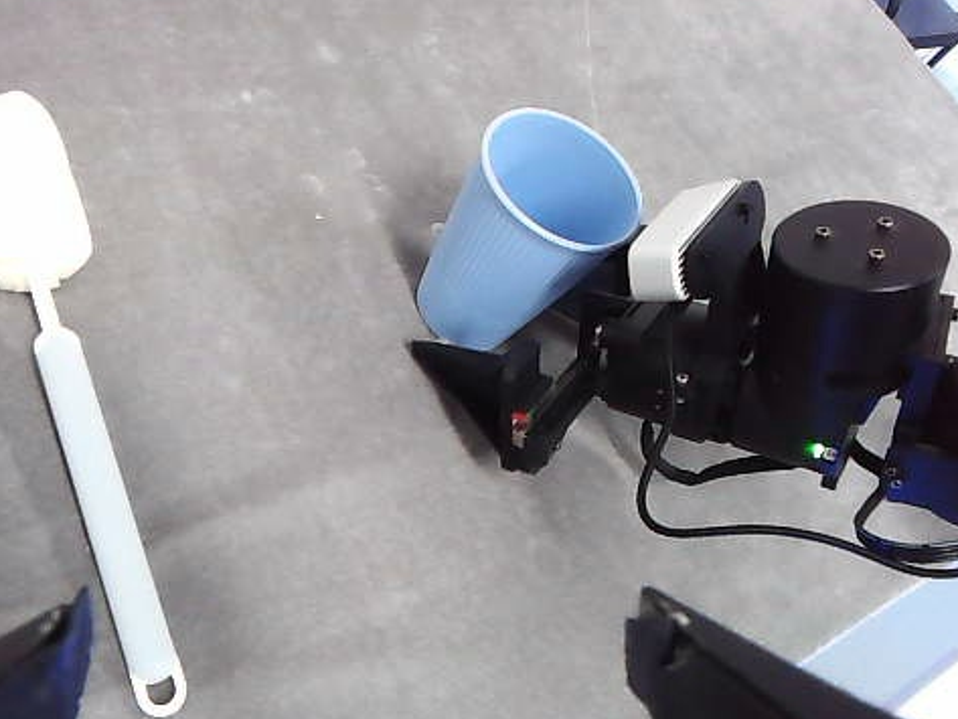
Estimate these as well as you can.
<question>How far from the tips of my gripper is the brush at pixel (88, 476)? No need to be exact.</question>
<answer>26 centimeters.</answer>
<question>As the gripper's camera sees it, which way, up or down, to aim at the cup at pixel (521, 223)?</question>
<answer>Up.</answer>
<question>After going 20 centimeters forward, am I still short of the cup at pixel (521, 223)? Return a boolean.</question>
<answer>True</answer>
